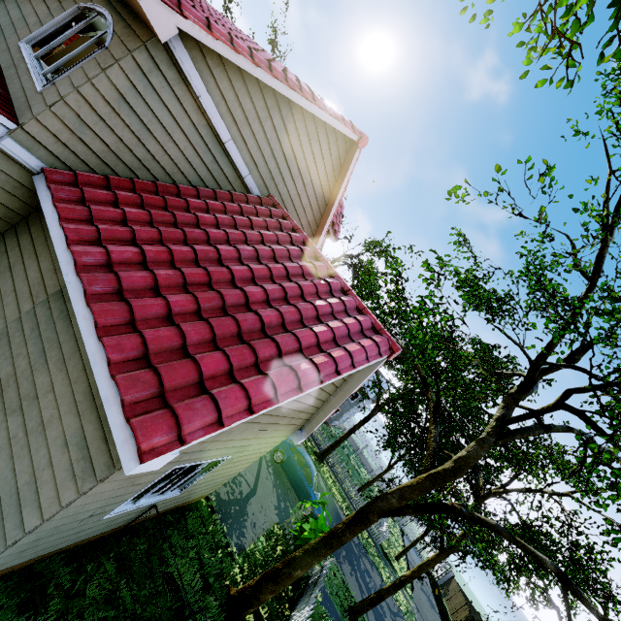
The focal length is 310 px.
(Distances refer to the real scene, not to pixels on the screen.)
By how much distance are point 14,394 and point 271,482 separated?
1203 centimetres

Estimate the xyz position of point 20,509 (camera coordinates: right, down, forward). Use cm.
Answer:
(-346, 238, 371)

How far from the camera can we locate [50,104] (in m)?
4.71

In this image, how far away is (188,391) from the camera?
12.3 ft

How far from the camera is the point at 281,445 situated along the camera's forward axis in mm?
16453

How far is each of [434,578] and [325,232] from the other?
158 feet

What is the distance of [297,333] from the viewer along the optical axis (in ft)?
17.0

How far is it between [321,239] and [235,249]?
5371 mm

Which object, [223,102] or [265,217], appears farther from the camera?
[265,217]

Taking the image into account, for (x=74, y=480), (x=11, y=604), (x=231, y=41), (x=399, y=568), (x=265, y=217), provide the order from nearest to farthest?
(x=74, y=480) → (x=11, y=604) → (x=231, y=41) → (x=265, y=217) → (x=399, y=568)

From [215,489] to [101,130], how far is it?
906 centimetres

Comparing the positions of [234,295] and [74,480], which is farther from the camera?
[234,295]

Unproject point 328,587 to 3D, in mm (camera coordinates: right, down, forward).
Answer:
(729, 11257, 12617)

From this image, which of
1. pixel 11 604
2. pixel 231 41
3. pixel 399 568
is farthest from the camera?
pixel 399 568

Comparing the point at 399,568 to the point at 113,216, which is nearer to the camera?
the point at 113,216

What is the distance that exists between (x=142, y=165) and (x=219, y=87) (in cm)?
209

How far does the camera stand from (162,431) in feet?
10.7

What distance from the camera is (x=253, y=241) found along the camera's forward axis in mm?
6582

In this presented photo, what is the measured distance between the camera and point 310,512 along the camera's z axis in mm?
15062

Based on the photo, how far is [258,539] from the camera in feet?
33.4

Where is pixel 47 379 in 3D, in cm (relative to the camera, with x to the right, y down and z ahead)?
(-364, 96, 429)

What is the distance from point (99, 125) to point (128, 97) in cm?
68

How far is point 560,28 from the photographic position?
700 centimetres
